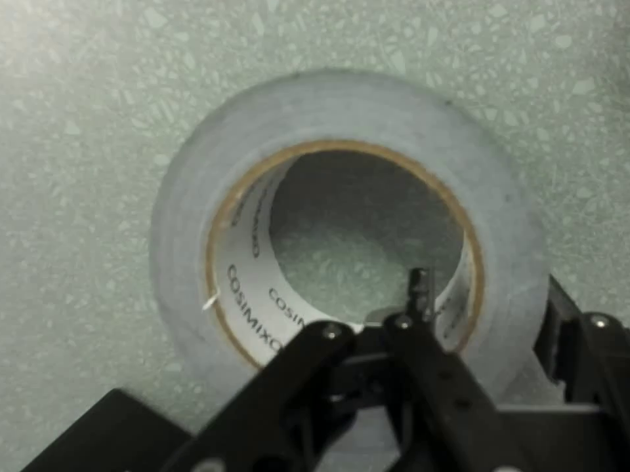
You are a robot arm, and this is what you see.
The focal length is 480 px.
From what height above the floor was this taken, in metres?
0.180m

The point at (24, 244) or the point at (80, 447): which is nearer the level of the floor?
The point at (24, 244)

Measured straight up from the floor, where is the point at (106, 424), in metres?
0.021m

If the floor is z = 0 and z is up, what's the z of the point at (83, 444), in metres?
0.033m

